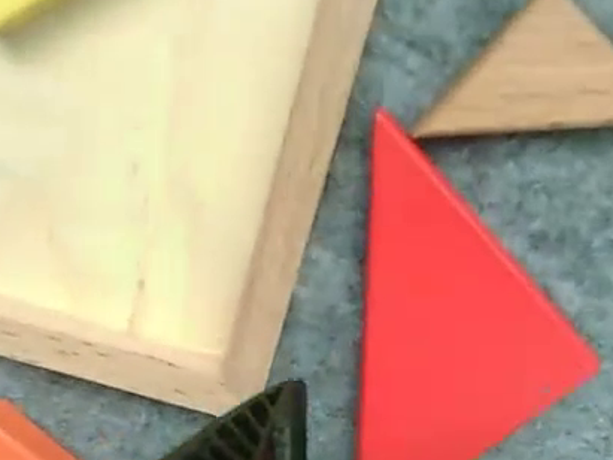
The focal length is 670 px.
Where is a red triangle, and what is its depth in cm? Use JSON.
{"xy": [470, 351], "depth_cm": 13.6}
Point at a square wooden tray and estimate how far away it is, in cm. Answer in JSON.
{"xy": [91, 184], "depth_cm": 13.4}
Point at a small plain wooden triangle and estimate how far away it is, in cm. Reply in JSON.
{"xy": [549, 72], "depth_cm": 11.8}
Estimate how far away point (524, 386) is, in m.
0.138
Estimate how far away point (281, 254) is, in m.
0.132
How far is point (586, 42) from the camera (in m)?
0.116
